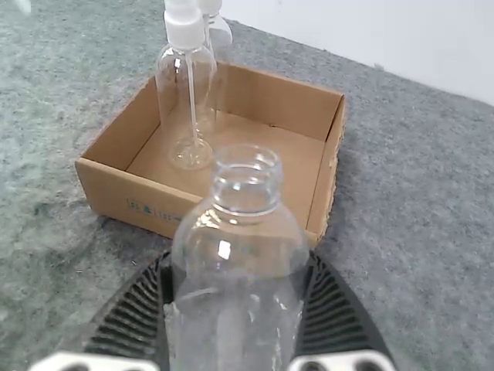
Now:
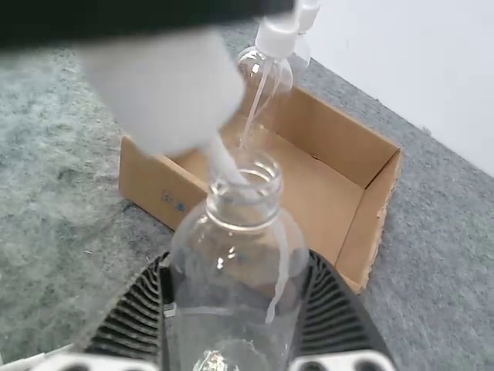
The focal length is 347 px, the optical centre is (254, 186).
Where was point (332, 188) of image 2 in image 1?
[294, 150]
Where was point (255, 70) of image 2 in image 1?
[177, 65]
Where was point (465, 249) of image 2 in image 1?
[433, 170]
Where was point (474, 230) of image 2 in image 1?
[439, 150]
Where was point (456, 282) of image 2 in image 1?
[428, 203]
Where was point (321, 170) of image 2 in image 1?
[280, 136]
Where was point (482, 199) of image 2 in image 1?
[444, 118]
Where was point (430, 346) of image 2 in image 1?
[410, 268]
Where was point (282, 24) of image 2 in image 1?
[182, 16]
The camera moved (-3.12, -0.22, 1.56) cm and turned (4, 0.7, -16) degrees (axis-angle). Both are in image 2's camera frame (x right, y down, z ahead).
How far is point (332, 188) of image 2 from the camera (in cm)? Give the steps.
Match in image 1: (294, 150)
Lens distortion: small
With the camera's turn undone = (294, 150) rotated by (-4, -0.7, 16) degrees = (295, 186)
Shift in x = 295 − 332 = -37 px
Pixels from centre = 295 − 254 = 41 px
Depth = (focal length × move right − pixels from centre × move ahead) / shift = (347 × (-3.12) − 41 × 1.56) / (-37) = (-1082.64 − 63.96) / (-37) = -1146.6 / (-37) = 31.0 cm
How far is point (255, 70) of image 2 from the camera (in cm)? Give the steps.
Match in image 1: (177, 65)
Lens distortion: small
With the camera's turn undone = (177, 65) rotated by (-4, -0.7, 16) degrees = (207, 74)
Shift in x = 207 − 255 = -48 px
Pixels from centre = 207 − 254 = -47 px
Depth = (focal length × move right − pixels from centre × move ahead) / shift = (347 × (-3.12) − (-47) × 1.56) / (-48) = (-1082.64 − (-73.32)) / (-48) = -1009.32 / (-48) = 21.0 cm
